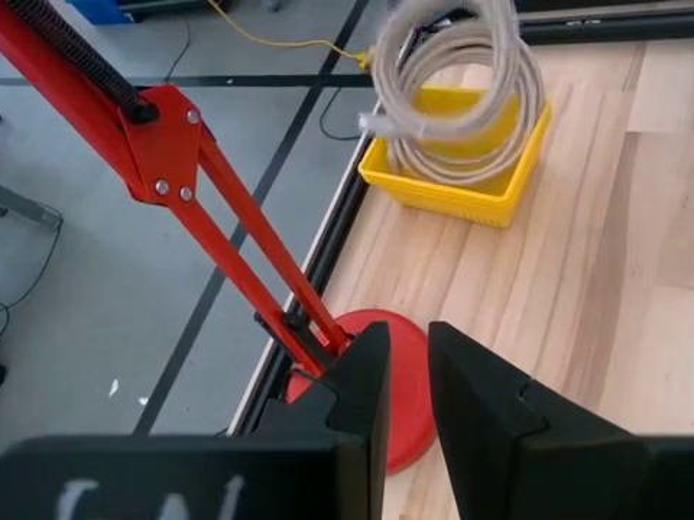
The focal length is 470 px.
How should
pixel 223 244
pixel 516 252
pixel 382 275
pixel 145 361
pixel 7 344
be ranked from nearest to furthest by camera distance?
pixel 223 244, pixel 516 252, pixel 382 275, pixel 145 361, pixel 7 344

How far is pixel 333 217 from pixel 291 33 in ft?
6.909

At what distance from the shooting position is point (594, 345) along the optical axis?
1.187 ft

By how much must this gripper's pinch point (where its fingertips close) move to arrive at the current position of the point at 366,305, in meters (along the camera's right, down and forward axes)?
(0.005, 0.026, 0.360)

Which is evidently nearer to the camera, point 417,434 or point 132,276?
point 417,434

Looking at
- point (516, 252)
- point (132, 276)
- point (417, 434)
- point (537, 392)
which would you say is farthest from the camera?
point (132, 276)

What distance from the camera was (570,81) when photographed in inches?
18.91

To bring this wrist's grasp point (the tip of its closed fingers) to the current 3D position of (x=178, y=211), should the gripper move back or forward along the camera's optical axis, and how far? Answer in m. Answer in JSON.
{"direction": "forward", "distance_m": 0.118}

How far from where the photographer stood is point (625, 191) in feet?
1.329

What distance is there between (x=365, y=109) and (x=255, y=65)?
786mm

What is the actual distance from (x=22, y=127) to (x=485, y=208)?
3.623 m

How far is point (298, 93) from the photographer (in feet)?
6.815

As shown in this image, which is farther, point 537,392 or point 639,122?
point 639,122

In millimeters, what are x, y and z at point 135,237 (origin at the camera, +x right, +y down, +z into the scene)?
(-940, -99, 2128)

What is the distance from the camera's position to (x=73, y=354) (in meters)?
1.957

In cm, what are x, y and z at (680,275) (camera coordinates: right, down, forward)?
(26.5, 1.2, 35.6)

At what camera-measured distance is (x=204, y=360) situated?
5.383 ft

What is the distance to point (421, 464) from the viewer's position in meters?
0.380

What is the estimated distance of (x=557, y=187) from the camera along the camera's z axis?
0.436 meters

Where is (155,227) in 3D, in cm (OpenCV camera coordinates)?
(-83.9, -14.3, 209.8)

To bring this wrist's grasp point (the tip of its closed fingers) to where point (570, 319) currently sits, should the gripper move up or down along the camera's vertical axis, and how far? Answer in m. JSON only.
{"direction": "down", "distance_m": 0.030}

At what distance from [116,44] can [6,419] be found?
92.29 inches

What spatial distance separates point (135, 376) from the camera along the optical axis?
1751mm

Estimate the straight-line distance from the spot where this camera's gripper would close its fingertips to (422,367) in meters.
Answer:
0.294

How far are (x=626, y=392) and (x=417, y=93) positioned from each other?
1.059 feet

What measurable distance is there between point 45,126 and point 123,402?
7.079 ft

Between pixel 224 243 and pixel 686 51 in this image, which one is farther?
pixel 686 51
